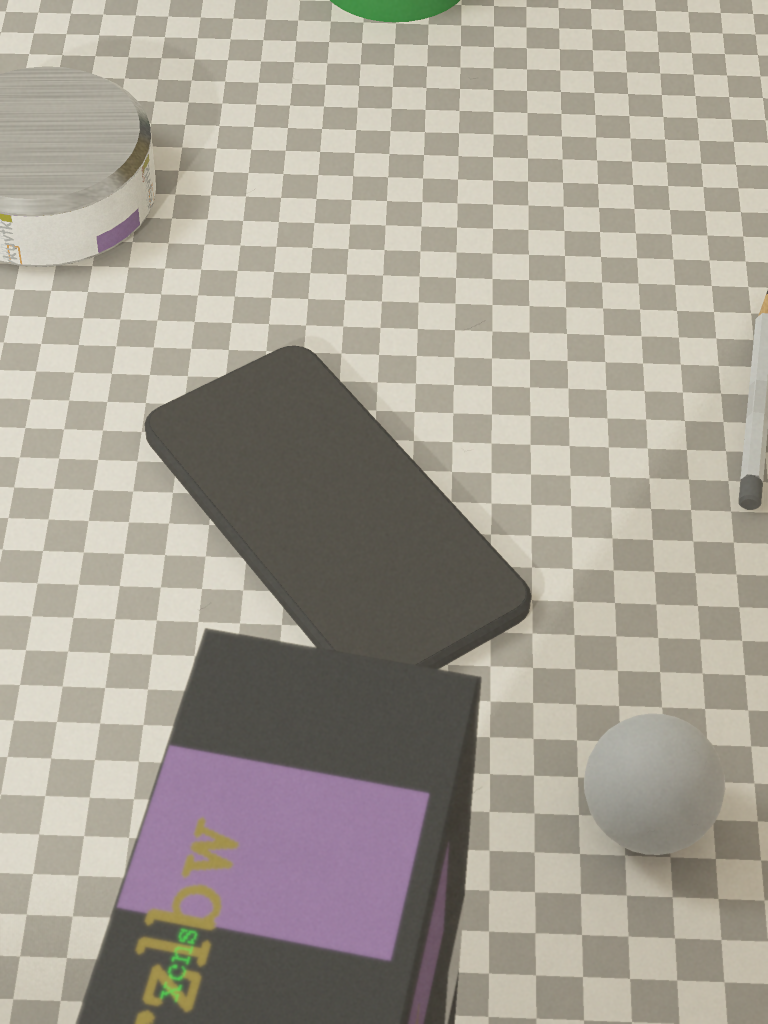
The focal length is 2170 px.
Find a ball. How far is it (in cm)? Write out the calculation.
Pixel: (654, 784)
Opposite edges: (604, 734), (704, 833)
Apparent size = √((704 − 604)² + (833 − 734)²) = 141 px
True size ≈ 4.2 cm
Distance from the camera = focal length × true size / apparent size = 2170 × 4.2 / 141 = 64.6 cm
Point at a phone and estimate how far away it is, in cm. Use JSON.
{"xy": [336, 514], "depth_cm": 74.7}
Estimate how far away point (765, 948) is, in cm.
65.2
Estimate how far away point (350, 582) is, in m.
0.728
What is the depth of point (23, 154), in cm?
82.3
